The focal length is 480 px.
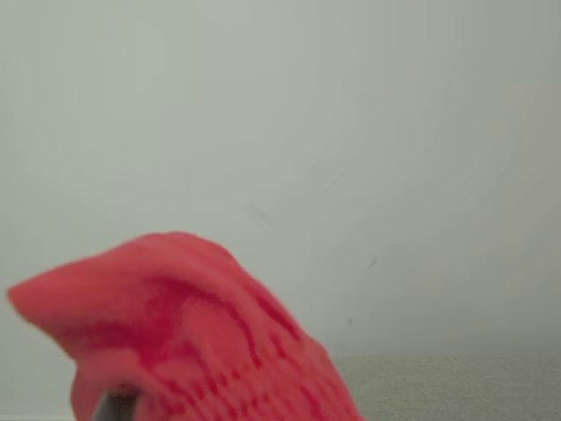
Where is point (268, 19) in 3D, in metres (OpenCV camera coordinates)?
(-0.020, -0.246, 0.631)

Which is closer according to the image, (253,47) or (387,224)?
(253,47)

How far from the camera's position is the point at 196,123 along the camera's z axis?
656 mm

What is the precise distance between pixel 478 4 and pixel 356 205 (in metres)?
0.287

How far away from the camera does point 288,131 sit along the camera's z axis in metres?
0.665

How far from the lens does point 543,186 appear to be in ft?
2.307

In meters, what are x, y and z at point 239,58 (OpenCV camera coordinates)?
(-0.058, -0.202, 0.640)

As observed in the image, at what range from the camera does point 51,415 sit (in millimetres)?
765

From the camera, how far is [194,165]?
2.195ft

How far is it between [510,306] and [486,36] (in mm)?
382

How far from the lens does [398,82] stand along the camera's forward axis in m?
0.658

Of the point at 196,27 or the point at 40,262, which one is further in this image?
the point at 40,262

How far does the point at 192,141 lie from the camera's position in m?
0.661

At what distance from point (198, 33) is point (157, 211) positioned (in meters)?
0.252

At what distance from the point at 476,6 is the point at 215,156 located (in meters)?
0.375

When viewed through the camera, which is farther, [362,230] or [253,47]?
[362,230]

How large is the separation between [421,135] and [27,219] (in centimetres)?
58.2

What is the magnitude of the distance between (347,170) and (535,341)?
15.62 inches

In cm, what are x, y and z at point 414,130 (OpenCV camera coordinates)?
(17.2, -10.6, 67.4)

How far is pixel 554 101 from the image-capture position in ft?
2.214

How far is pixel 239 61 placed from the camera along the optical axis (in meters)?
0.641
